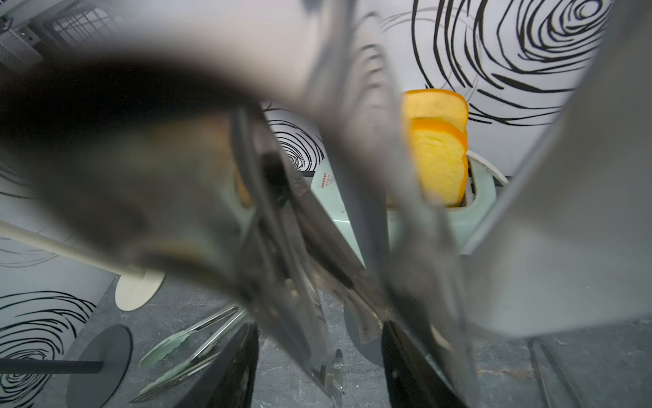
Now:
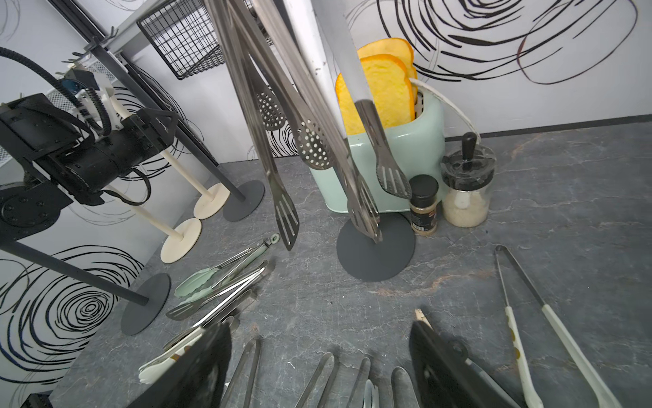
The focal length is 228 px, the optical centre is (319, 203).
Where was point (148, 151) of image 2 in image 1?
moved
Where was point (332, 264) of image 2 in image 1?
[340, 337]
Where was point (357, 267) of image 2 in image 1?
[371, 346]
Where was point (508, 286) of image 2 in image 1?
[548, 392]
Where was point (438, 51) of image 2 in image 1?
[474, 89]
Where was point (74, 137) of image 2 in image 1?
moved
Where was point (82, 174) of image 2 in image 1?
moved
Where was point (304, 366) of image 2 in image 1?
out of view
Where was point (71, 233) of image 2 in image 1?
out of view
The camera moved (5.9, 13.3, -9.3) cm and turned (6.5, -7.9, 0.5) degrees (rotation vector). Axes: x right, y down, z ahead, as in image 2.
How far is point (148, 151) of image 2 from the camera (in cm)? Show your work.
In image 1: it moved, so can't triangulate
Depth ≈ 39.8 cm
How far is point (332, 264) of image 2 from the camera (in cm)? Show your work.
In image 1: (340, 337)
Lens distortion: small, but non-square pixels can throw off triangulation
Depth ≈ 42.4 cm
